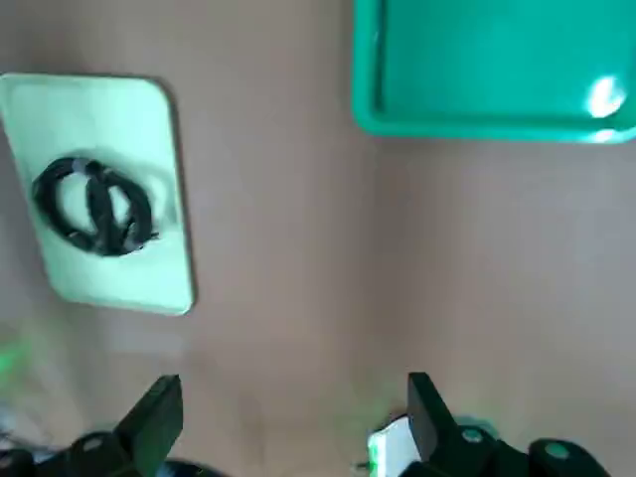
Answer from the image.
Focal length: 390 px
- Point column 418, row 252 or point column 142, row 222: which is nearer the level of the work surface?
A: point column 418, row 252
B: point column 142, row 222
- A
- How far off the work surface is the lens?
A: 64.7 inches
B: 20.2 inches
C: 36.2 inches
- B
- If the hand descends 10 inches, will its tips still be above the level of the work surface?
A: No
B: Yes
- B
